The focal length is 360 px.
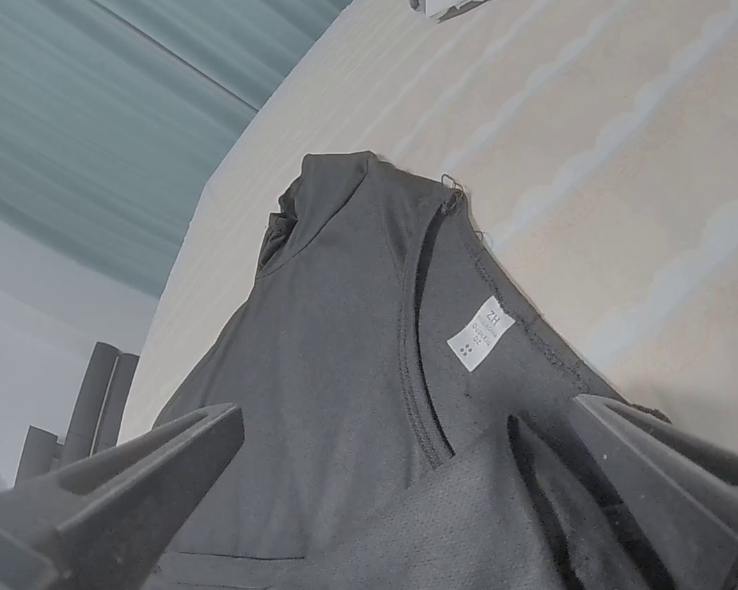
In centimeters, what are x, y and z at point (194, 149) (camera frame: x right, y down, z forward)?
(-88.9, -69.6, 161.9)

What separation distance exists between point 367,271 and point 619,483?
19.9cm

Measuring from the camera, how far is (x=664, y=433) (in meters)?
0.063

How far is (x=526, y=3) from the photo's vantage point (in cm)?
22.7

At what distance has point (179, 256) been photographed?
1.157m

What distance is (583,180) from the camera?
0.149m

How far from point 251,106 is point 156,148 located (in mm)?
587

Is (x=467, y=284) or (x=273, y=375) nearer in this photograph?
(x=467, y=284)

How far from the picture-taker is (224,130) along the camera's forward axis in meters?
1.550

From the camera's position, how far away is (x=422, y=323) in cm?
19.7

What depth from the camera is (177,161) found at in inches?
65.66

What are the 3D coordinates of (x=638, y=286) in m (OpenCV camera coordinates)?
(0.102, 0.000, 0.116)

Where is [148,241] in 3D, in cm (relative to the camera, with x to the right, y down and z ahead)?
(-141.3, -29.8, 210.8)

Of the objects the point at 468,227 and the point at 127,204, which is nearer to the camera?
the point at 468,227

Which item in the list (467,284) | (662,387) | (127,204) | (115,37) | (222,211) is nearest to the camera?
(662,387)

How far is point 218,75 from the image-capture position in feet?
4.416

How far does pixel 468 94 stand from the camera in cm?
24.5

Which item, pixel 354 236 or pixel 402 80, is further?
pixel 402 80

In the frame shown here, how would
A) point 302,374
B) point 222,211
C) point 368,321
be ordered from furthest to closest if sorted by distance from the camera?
point 222,211 > point 302,374 > point 368,321

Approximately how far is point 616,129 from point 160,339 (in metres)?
0.949

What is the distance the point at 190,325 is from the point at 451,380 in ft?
1.916

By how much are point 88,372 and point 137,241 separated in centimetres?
86.4

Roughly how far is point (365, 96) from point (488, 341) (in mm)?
380
